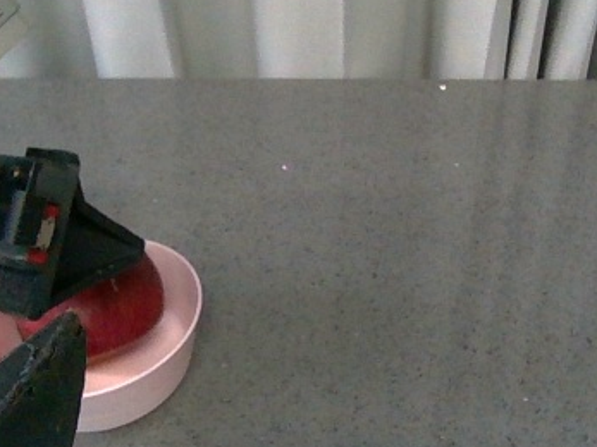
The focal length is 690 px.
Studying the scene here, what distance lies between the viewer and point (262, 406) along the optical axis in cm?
37.8

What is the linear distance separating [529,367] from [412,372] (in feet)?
0.222

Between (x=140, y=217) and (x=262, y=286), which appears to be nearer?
(x=262, y=286)

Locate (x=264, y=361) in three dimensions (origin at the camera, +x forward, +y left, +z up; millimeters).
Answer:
(403, 20, -80)

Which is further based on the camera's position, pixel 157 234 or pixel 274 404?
pixel 157 234

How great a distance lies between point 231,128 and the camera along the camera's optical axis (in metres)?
0.631

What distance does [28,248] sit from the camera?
0.289 m

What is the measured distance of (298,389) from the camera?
0.387m

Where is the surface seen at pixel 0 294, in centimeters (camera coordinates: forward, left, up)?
(31.0, 13.3, -3.2)

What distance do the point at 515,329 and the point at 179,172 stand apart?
29.4 centimetres

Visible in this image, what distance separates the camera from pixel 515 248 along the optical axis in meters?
0.482

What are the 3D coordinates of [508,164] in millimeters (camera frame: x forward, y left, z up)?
(574, -178, 50)

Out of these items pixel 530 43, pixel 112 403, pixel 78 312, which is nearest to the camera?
pixel 112 403

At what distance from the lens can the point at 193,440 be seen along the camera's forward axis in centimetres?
36.2

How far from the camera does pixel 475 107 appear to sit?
0.660m

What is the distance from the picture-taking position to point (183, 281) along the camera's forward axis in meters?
0.413

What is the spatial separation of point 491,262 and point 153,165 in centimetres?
28.6

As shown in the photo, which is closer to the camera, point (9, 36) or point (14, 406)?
point (14, 406)

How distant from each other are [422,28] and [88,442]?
1.677 ft

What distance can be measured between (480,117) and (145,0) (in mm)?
349

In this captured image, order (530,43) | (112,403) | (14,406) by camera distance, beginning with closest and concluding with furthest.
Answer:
(14,406), (112,403), (530,43)

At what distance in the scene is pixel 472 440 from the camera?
1.177ft

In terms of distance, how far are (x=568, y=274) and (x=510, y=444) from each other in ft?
0.489
